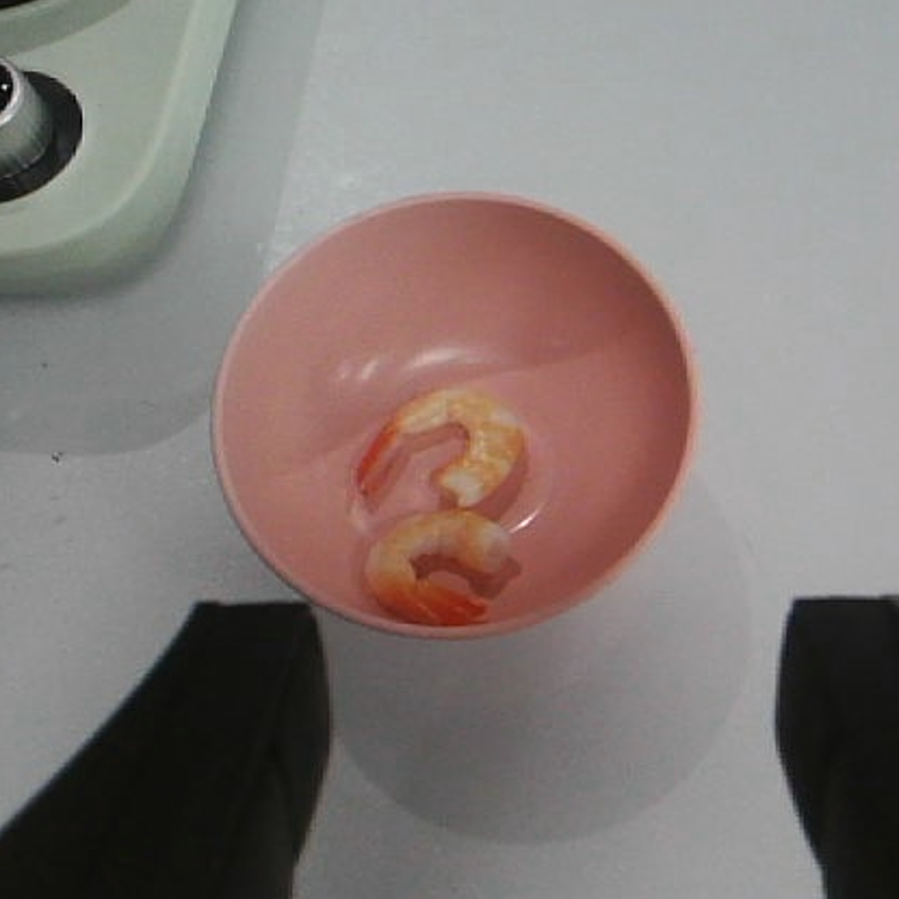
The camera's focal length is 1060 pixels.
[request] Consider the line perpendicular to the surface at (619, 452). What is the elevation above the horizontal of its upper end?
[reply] 34 degrees
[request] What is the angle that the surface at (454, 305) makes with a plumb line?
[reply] 32 degrees
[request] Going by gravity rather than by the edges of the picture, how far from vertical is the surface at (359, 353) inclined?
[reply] 33 degrees
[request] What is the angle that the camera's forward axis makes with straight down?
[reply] 23 degrees
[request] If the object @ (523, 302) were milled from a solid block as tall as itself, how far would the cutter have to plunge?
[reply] 4.9 centimeters
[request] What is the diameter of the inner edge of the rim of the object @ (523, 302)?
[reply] 12.7 centimeters
